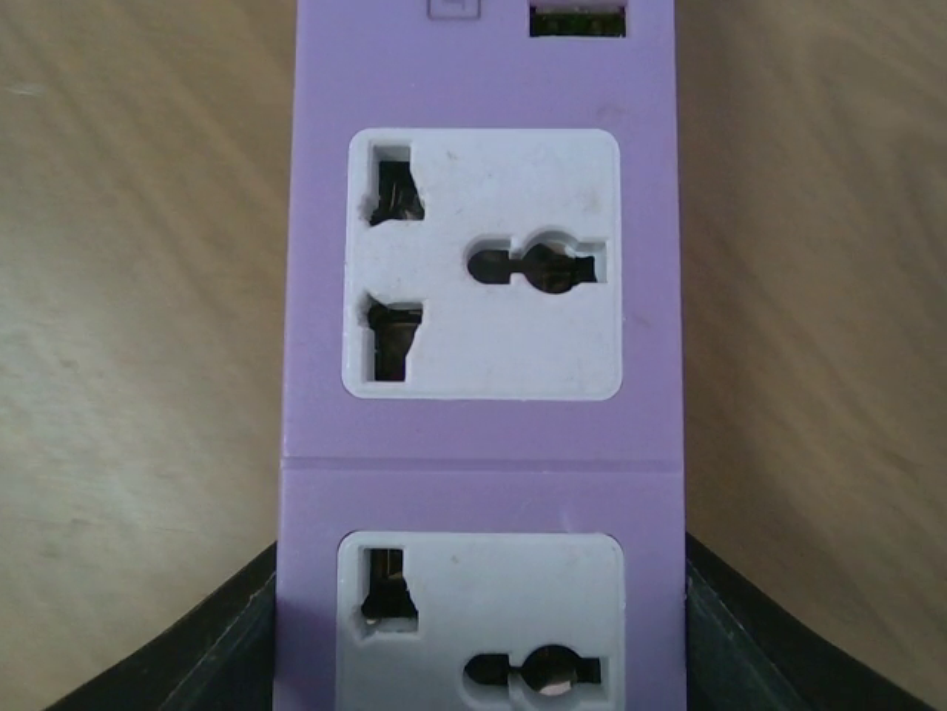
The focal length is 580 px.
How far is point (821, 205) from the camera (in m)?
0.100
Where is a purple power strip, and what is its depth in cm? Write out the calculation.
Pixel: (370, 465)
Edges: (286, 355), (679, 355)
Span in pixels = 679 - 286 = 393 px
Physical span ≈ 4.7 cm
Depth = focal length · physical span / span in pixels = 580 · 4.7 / 393 = 6.9 cm
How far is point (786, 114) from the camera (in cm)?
10.1
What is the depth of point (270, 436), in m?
0.100
